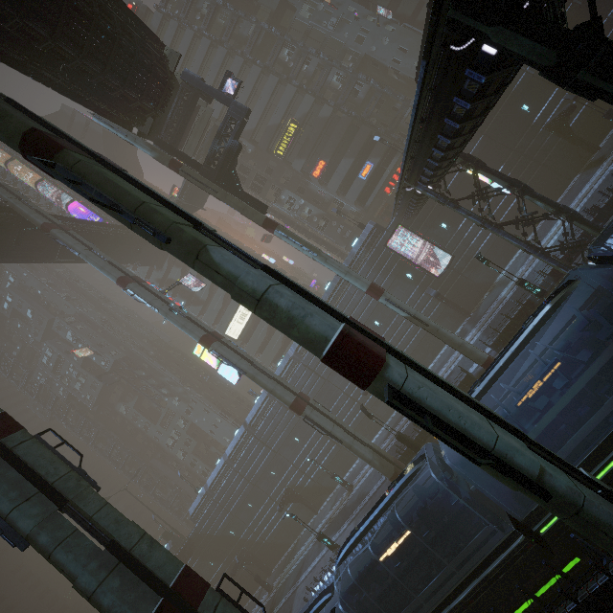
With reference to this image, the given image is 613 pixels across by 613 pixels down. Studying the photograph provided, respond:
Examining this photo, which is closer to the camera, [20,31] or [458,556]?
[458,556]

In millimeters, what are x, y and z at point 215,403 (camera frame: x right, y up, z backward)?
(-17841, -18962, -59781)

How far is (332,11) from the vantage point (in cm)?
4262

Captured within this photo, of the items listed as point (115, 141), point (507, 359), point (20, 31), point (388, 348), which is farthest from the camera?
point (115, 141)

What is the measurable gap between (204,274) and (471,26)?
7.93 metres

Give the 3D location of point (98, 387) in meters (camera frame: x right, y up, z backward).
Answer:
(-40.25, -15.64, -59.22)

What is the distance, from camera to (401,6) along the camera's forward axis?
4181 cm

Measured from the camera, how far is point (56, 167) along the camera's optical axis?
23.3 ft

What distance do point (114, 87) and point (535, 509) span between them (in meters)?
27.1

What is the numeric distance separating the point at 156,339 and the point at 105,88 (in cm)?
5746

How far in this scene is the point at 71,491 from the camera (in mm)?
10727

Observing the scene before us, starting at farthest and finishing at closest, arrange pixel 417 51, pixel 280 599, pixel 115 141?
pixel 115 141 → pixel 417 51 → pixel 280 599

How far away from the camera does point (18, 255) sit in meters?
31.0

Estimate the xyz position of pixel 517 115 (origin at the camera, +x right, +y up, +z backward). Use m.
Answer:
(19.80, 17.91, -28.73)

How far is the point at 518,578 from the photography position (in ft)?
33.2

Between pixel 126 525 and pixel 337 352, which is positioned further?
pixel 126 525

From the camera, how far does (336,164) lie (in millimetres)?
42438

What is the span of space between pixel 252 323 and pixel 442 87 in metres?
44.7

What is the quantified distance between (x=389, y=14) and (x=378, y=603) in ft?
203

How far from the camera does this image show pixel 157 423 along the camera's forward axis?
60.7 meters

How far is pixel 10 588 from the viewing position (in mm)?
71938

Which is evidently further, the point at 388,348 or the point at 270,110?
the point at 270,110

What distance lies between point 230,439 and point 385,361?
58.3m
